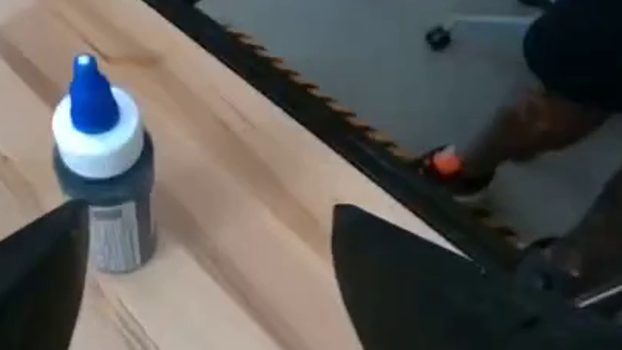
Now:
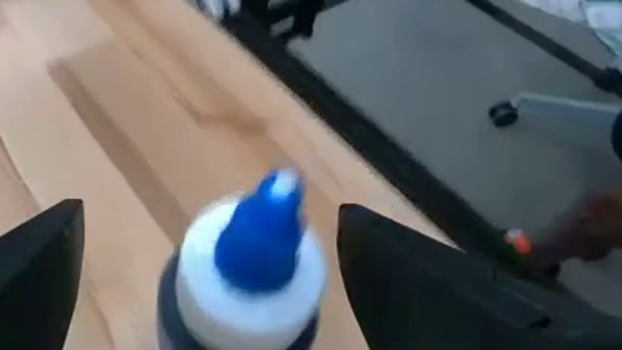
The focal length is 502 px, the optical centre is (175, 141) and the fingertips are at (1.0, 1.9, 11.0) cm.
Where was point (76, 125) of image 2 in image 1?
[11, 77]
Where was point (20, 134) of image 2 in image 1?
out of view
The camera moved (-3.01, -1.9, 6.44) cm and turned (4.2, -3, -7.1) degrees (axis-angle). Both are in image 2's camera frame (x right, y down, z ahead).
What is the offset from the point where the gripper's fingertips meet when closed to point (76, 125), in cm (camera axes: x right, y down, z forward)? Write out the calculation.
Same point in image 1: (11, 77)
Lens distortion: small
With the camera's turn undone = (11, 77) rotated by (-4.2, 3, 7.1) degrees = (47, 97)
Disparity in x = 47 − 76 = -29 px
Pixels from centre = 47 − 175 = -128 px
Depth = (focal length × move right − pixels from centre × move ahead) / disparity = (502 × (-3.01) − (-128) × 6.44) / (-29) = (-1511.02 − (-824.32)) / (-29) = -686.7 / (-29) = 23.7 cm
Right of the camera = (x − centre x) × depth / focal length = (76 − 175) × 23.7 / 502 = -4.7 cm
Down from the camera = (y − centre y) × depth / focal length = (125 − 141) × 23.7 / 502 = -0.8 cm
From the fingertips = (right, down, depth) − fingertips = (-4.7, -0.8, 23.7) − (1.0, 1.9, 11.0) = (-5.7, -2.7, 12.7) cm
Between the fingers? no
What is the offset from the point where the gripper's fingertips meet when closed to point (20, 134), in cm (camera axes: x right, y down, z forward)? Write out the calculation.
Same point in image 1: out of view, so can't triangulate
Depth by eye ≈ 22.6 cm
Right of the camera = (x − centre x) × depth / focal length = (20 − 175) × 22.6 / 502 = -7.0 cm
Down from the camera = (y − centre y) × depth / focal length = (134 − 141) × 22.6 / 502 = -0.3 cm
From the fingertips = (right, down, depth) − fingertips = (-7.0, -0.3, 22.6) − (1.0, 1.9, 11.0) = (-8.0, -2.2, 11.6) cm
Between the fingers? no
